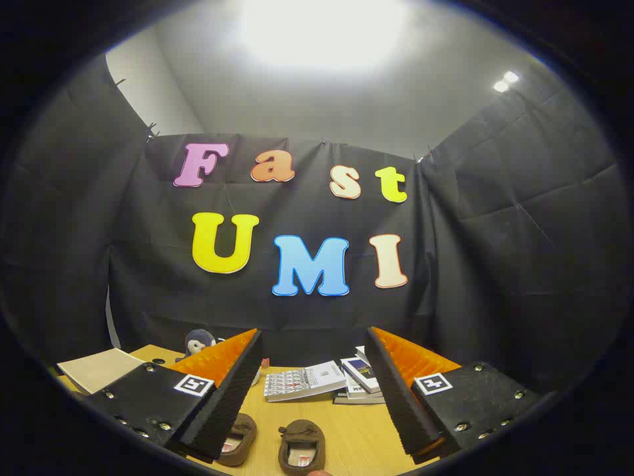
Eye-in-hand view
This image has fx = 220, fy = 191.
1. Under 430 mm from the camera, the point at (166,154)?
No
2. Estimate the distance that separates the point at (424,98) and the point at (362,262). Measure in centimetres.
I'd say 231.5 cm.
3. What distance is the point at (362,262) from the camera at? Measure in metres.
Maybe 1.048 m.
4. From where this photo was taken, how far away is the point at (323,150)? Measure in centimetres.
The camera is 122.7 cm from the point at (323,150).
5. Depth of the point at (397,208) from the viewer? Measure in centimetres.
It's roughly 118.1 cm from the lens.
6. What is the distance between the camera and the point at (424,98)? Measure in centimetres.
Depth: 172.4 cm.
